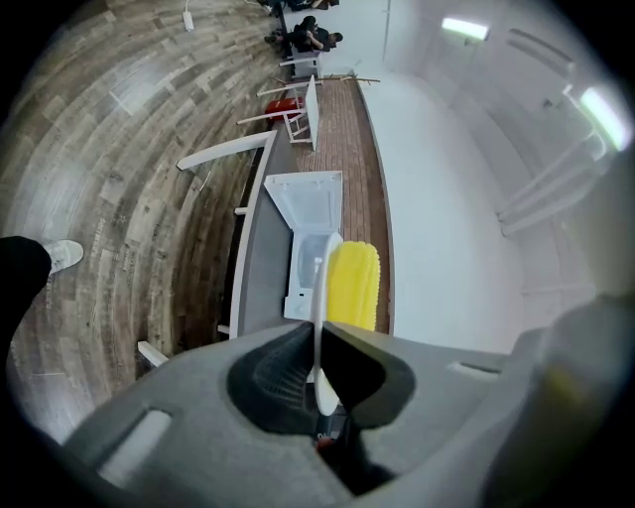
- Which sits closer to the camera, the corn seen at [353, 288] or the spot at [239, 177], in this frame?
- The corn seen at [353, 288]
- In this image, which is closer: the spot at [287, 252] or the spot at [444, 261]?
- The spot at [287, 252]
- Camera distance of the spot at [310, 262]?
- 777 millimeters
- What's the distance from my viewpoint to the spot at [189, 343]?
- 791 millimeters
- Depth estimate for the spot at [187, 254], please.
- 845 millimeters
